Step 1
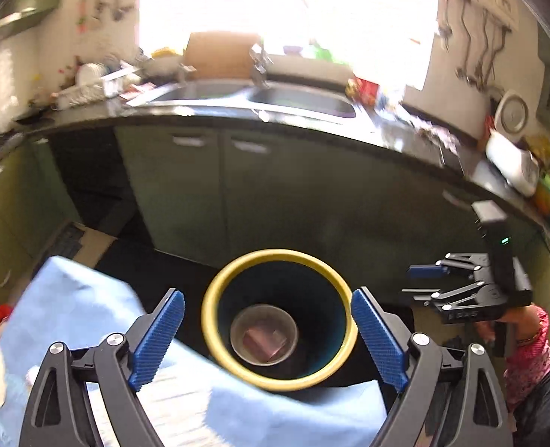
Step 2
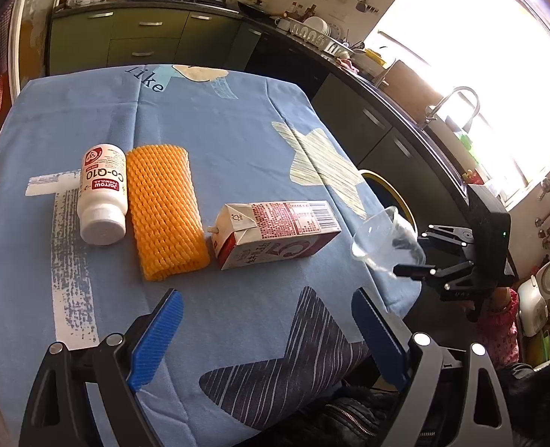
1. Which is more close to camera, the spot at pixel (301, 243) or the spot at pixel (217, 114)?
The spot at pixel (301, 243).
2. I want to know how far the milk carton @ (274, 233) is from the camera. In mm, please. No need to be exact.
The camera is 178 millimeters from the milk carton @ (274, 233).
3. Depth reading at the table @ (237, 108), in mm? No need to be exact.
That's 370 millimeters.
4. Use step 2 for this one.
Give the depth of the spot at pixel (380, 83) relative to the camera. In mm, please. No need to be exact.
About 1106 millimeters.
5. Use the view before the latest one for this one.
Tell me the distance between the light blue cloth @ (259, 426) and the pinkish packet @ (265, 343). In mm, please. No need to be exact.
My estimate is 245 millimeters.
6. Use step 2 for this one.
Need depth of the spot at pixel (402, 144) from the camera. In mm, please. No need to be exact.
I'd estimate 782 millimeters.
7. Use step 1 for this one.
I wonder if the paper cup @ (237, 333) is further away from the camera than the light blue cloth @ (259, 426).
yes
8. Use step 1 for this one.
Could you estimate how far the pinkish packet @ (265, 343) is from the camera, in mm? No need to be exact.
414 millimeters.
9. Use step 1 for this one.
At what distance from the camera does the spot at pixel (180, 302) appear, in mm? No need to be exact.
I'd estimate 105 millimeters.
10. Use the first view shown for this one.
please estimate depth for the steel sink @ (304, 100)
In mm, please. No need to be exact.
The depth is 813 millimeters.
